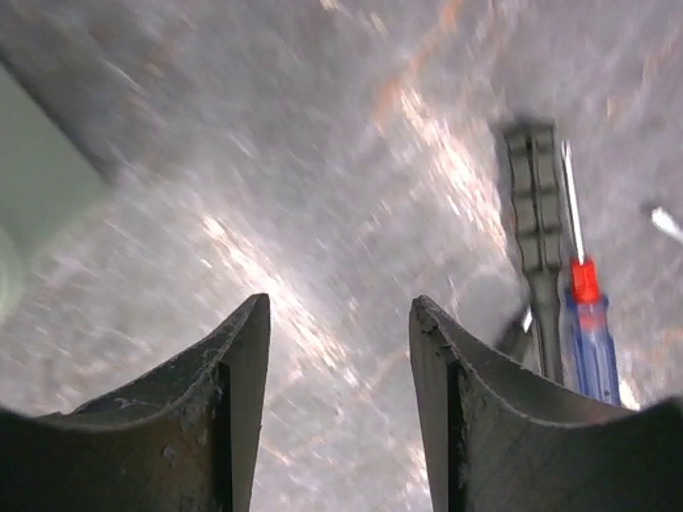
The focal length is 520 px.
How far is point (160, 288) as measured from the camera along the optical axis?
0.28 meters

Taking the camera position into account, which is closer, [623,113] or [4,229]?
[4,229]

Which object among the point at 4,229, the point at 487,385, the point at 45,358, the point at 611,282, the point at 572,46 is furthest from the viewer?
the point at 45,358

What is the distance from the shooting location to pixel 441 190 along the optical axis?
0.842 ft

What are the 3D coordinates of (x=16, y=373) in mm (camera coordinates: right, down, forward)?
(-188, 68, 297)

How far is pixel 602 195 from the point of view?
10.09 inches

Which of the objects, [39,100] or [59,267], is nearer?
[39,100]

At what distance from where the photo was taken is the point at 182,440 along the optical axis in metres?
0.07

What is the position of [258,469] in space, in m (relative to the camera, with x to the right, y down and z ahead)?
(-0.051, 0.132, 0.319)

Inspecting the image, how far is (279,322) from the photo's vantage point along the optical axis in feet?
0.93

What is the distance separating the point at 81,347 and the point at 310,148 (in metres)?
0.17

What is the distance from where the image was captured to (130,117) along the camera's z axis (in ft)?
0.81

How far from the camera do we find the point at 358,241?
26.6cm

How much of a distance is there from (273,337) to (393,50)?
0.530ft

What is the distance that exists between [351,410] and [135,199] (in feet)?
0.55

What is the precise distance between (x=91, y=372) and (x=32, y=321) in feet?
0.14

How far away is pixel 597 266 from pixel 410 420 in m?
0.14

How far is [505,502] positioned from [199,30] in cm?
23.1

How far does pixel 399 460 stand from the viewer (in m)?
0.32

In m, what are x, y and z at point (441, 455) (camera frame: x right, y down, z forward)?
(0.020, 0.040, 0.104)

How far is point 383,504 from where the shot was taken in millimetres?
327

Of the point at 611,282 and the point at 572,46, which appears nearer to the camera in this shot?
the point at 572,46

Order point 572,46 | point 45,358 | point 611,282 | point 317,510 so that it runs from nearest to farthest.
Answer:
point 572,46 < point 611,282 < point 45,358 < point 317,510
